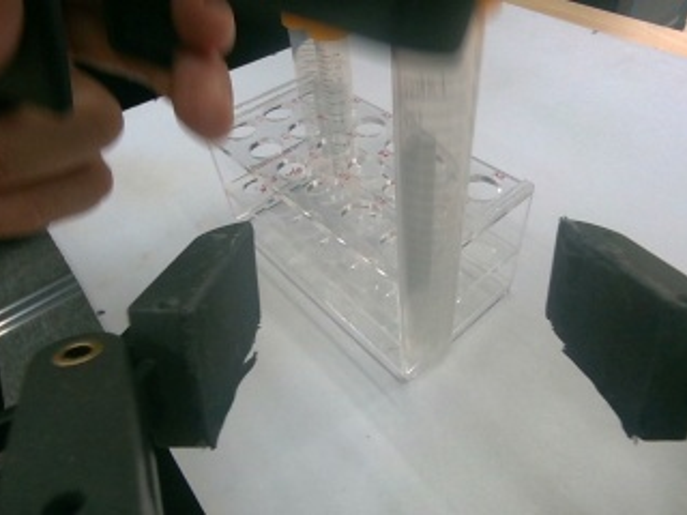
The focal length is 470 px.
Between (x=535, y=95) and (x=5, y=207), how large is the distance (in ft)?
1.206

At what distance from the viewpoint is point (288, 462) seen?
7.75 inches

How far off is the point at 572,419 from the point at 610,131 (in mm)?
232

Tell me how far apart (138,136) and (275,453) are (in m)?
0.295

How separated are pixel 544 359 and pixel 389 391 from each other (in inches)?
2.94

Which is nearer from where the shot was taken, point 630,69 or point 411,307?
point 411,307

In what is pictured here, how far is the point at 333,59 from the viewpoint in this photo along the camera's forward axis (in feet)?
0.737

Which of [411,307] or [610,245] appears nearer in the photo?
[610,245]

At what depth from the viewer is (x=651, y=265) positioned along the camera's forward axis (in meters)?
0.078

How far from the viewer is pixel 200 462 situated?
201 millimetres

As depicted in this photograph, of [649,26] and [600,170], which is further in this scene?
[649,26]

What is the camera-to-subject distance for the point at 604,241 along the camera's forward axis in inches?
3.40

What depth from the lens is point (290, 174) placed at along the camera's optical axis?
220 millimetres

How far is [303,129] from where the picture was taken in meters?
0.246

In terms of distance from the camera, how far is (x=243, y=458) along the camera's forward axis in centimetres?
20.0

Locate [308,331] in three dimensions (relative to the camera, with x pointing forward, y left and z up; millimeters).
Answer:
(240, 18, -38)

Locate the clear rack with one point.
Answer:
(368, 230)

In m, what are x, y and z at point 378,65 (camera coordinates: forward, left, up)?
(0.429, -0.034, 0.178)
